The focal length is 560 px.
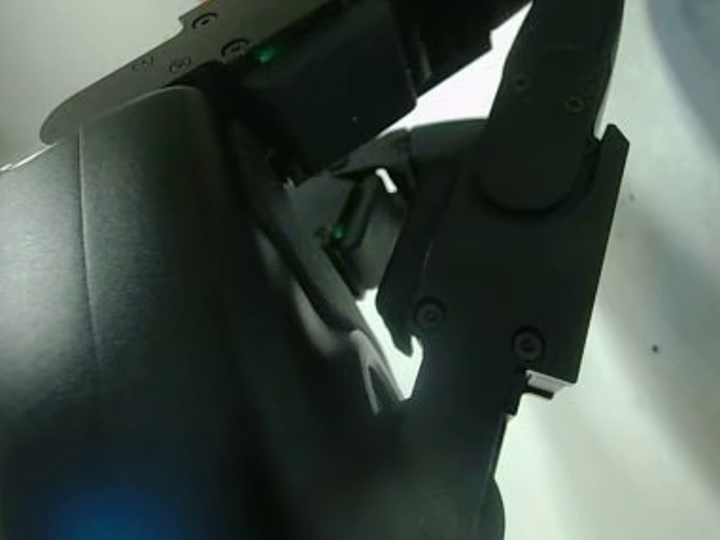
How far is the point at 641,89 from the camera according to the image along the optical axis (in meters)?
0.113

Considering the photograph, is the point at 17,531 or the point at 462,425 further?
the point at 462,425

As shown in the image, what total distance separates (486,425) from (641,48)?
0.088 m

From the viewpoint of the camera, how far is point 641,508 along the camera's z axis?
13.7 cm

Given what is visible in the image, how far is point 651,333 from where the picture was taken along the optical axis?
0.396 feet

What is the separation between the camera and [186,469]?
0.050m

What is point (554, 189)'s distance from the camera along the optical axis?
7.8 centimetres

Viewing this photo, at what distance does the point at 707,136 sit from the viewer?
0.098 m

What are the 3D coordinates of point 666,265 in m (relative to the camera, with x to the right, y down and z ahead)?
(0.064, -0.001, 0.113)

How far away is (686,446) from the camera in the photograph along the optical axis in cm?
11.9

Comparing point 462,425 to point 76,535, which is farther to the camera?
point 462,425

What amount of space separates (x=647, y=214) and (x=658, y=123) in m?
0.019

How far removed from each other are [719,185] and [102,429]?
0.342ft

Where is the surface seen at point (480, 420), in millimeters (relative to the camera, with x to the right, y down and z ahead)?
(16, 19, 73)

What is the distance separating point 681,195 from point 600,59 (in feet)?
0.130

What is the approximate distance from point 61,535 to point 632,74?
0.407ft

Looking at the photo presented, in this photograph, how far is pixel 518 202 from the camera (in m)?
0.079

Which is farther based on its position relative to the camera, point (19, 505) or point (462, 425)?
point (462, 425)

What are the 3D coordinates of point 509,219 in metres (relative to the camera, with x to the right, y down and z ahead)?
(0.022, -0.007, 0.080)

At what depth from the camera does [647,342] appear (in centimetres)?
12.3
